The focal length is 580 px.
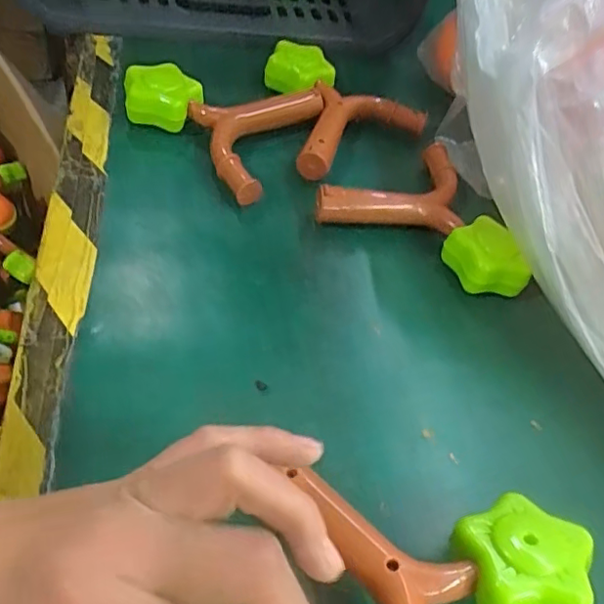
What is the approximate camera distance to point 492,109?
421 mm

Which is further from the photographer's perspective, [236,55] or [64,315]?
[236,55]

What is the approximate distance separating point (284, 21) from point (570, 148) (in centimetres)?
39.2

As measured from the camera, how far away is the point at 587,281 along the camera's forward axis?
379mm

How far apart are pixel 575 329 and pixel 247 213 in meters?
0.264

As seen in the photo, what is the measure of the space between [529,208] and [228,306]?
22.8cm

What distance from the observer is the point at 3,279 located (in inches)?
40.91

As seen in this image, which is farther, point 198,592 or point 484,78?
point 484,78

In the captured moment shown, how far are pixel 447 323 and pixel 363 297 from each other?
69 mm

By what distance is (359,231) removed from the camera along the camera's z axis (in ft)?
1.582

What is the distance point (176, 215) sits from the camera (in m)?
0.487

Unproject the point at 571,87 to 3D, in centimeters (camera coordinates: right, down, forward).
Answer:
(17.9, -14.3, 38.7)

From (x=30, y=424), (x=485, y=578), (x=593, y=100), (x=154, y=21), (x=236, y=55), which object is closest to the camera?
(x=485, y=578)

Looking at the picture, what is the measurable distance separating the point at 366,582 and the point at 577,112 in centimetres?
31.6

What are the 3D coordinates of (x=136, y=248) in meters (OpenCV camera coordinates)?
(-0.132, -0.043, 0.466)

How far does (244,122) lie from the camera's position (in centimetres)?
52.7

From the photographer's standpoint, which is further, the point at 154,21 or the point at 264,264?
the point at 154,21

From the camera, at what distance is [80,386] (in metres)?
0.365

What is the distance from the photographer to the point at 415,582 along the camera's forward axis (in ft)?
0.925

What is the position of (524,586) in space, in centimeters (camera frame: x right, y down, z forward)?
(10.4, 13.3, 27.2)

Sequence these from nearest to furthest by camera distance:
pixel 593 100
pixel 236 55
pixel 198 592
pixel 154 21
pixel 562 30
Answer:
pixel 198 592 → pixel 593 100 → pixel 562 30 → pixel 154 21 → pixel 236 55

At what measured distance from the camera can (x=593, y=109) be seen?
37.4cm

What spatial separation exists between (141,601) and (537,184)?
36.3 centimetres
